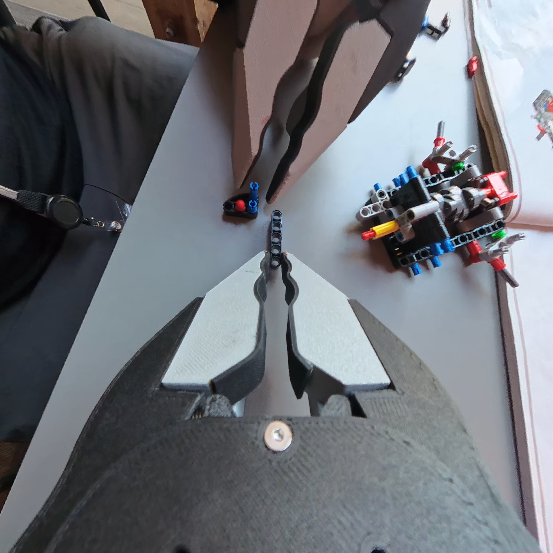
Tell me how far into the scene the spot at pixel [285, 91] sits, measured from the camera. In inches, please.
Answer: The camera is 7.2 in from the spot at pixel [285, 91].
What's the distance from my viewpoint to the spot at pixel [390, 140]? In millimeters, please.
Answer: The spot at pixel [390, 140] sits about 185 mm away.
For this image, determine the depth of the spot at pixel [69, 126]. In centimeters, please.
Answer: That's 26.1 cm.
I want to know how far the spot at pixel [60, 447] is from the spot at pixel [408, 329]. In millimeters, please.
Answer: Around 221 mm, point to point.
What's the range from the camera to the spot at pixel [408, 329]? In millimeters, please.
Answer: 160 mm, roughly.
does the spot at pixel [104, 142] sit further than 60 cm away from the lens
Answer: no
